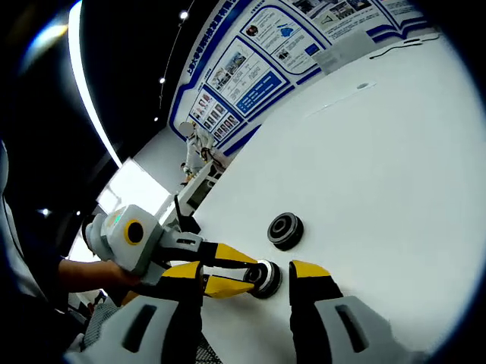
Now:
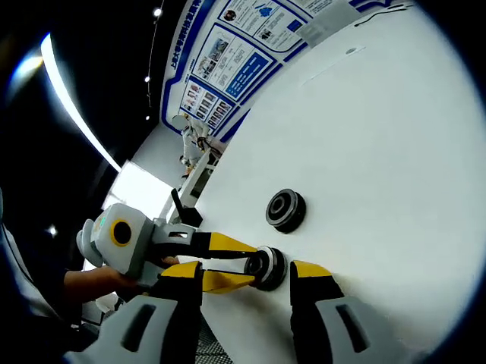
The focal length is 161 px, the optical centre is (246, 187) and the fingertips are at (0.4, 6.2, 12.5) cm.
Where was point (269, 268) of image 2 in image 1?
[267, 278]
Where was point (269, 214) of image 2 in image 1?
[270, 233]
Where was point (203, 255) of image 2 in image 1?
[207, 263]
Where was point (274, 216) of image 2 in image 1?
[275, 235]
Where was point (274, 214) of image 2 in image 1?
[275, 233]
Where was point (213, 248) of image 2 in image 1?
[218, 257]
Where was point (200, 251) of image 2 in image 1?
[206, 258]
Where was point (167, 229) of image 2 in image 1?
[175, 235]
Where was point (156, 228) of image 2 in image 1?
[164, 233]
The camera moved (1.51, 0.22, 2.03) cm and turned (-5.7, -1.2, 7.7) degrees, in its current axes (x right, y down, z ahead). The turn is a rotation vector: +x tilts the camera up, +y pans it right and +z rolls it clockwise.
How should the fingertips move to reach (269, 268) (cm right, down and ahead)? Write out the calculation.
Match in image 1: (267, 278)
Lens distortion: too large to triangulate
Depth by eye ≈ 12.2 cm
Right of the camera ≈ 2.0 cm
Down from the camera ≈ 6.8 cm
Offset = (right, down, depth) - fingertips = (2.0, 6.8, 12.2) - (0.4, 6.2, 12.5) = (1.6, 0.6, -0.3) cm
Between the fingers? yes
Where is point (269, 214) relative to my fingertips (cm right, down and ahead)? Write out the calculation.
Match in image 1: (270, 233)
Lens distortion: small
With the camera's turn undone = (270, 233) rotated by (5.7, 1.2, -7.7) degrees = (278, 213)
Parallax in x = 278 - 269 = 9 px, too small to triangulate
Depth by eye ≈ 16.6 cm
Right of the camera = (x - centre x) × depth / focal length = (269 - 246) × 16.6 / 161 = 2.4 cm
Down from the camera = (y - centre y) × depth / focal length = (214 - 187) × 16.6 / 161 = 2.8 cm
Offset = (right, down, depth) - fingertips = (2.4, 2.8, 16.6) - (0.4, 6.2, 12.5) = (2.0, -3.4, 4.1) cm
Between the fingers? no
